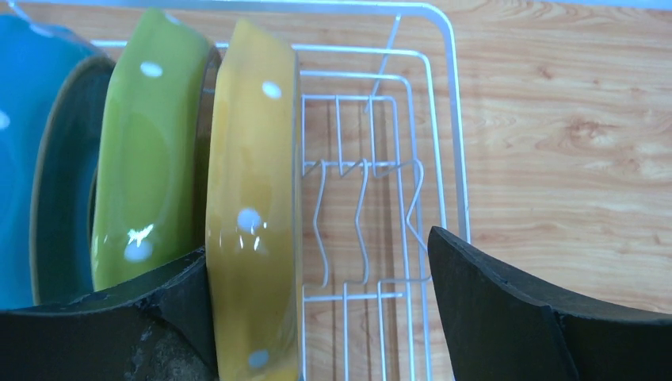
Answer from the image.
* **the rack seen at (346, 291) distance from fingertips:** 15.7 cm.
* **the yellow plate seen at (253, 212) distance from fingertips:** 5.4 cm.
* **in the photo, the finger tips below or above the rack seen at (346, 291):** Above.
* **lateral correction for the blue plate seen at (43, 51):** Left.
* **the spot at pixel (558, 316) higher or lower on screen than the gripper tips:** Lower.
